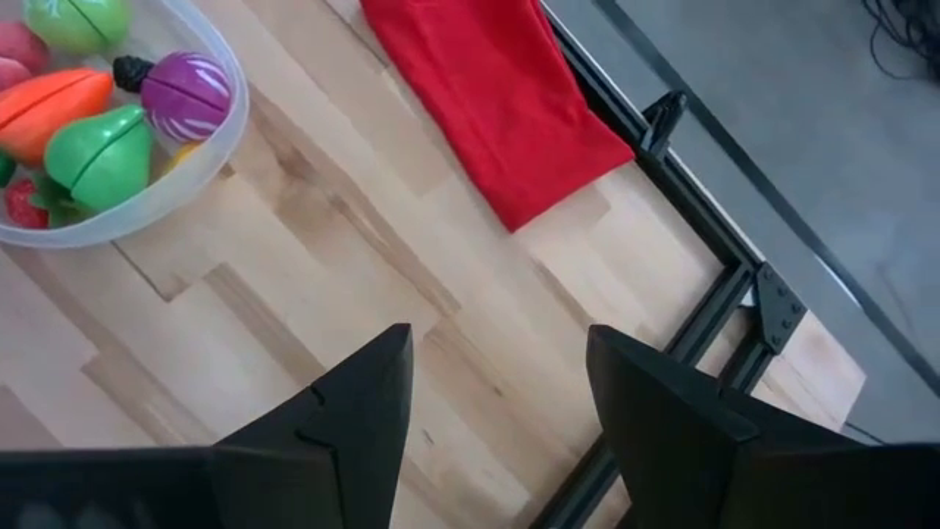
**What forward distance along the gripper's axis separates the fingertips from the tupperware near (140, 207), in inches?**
6.5in.

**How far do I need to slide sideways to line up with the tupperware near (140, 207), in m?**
Should be 0.195m left.

